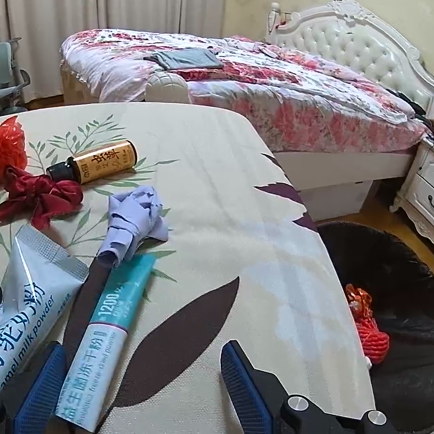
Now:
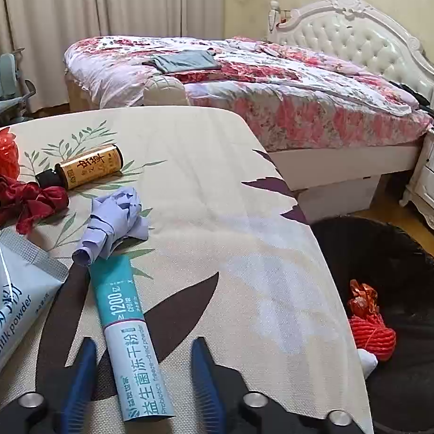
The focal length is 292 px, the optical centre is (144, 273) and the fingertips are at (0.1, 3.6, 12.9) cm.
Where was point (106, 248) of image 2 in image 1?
[131, 249]
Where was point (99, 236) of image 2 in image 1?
[125, 237]
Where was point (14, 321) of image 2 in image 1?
[37, 323]
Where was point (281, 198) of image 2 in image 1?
[292, 205]
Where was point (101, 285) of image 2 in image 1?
[125, 287]
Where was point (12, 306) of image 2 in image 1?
[36, 307]
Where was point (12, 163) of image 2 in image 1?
[20, 153]
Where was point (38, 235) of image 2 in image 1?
[53, 231]
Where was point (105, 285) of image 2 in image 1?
[128, 286]
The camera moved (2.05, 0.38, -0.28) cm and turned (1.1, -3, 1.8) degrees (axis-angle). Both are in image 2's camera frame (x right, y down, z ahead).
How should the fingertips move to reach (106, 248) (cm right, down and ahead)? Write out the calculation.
Match in image 1: (131, 249)
Lens distortion: small
Corrected for the turn = (131, 249) rotated by (-1.1, 3, -1.8) degrees = (146, 255)
Parallax in x = 146 − 106 = 40 px
Pixels from centre = 146 − 144 = 2 px
Depth = (focal length × move right − pixels from centre × move ahead) / parallax = (292 × 2.05 − 2 × (-0.28)) / 40 = (598.6 − (-0.56)) / 40 = 599.16 / 40 = 15.0 cm
Right of the camera = (x − centre x) × depth / focal length = (106 − 144) × 15.0 / 292 = -2.0 cm
Down from the camera = (y − centre y) × depth / focal length = (248 − 273) × 15.0 / 292 = -1.3 cm
Offset = (right, down, depth) − fingertips = (-2.0, -1.3, 15.0) − (0.1, 3.6, 12.9) = (-2.1, -4.9, 2.1) cm
Between the fingers? no
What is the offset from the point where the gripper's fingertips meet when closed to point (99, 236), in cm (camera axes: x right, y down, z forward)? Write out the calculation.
Match in image 1: (125, 237)
Lens distortion: small
Corrected for the turn = (125, 237) rotated by (-1.1, 3, -1.8) degrees = (139, 243)
Parallax in x = 139 − 99 = 40 px
Pixels from centre = 139 − 144 = -5 px
Depth = (focal length × move right − pixels from centre × move ahead) / parallax = (292 × 2.05 − (-5) × (-0.28)) / 40 = (598.6 − 1.4) / 40 = 597.2 / 40 = 14.9 cm
Right of the camera = (x − centre x) × depth / focal length = (99 − 144) × 14.9 / 292 = -2.3 cm
Down from the camera = (y − centre y) × depth / focal length = (236 − 273) × 14.9 / 292 = -1.9 cm
Offset = (right, down, depth) − fingertips = (-2.3, -1.9, 14.9) − (0.1, 3.6, 12.9) = (-2.4, -5.5, 2.0) cm
Between the fingers? no
